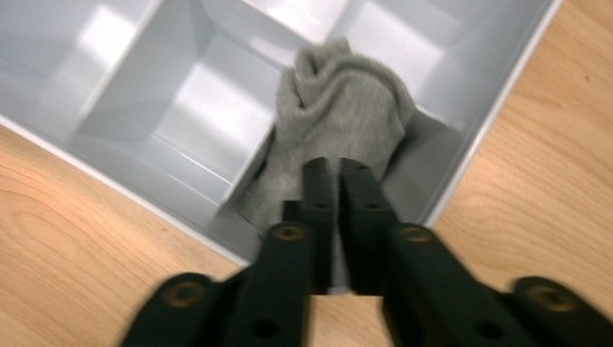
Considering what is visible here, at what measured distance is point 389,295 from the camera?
6.8 centimetres

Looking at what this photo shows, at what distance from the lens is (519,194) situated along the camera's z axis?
0.180 m

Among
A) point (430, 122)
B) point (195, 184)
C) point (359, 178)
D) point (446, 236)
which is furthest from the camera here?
point (446, 236)

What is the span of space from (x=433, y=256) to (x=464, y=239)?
0.136 m

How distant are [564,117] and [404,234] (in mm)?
179

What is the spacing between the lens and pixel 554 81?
18.2 centimetres

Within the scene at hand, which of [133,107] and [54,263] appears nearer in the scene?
[133,107]

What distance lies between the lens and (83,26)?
0.168 m

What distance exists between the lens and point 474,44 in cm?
14.9

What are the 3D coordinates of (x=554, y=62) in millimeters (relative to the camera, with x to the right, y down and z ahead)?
(145, -65, 183)

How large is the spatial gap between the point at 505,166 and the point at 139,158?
19.3cm

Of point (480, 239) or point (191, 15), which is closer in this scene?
point (191, 15)

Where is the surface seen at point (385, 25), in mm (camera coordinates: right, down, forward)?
(45, -84, 177)

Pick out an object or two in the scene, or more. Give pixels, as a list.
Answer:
- grey sock [339,116]

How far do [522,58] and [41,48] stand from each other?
209mm

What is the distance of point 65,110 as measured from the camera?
0.139 m

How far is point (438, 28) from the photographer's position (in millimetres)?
177

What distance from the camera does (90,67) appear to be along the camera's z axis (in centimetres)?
17.0
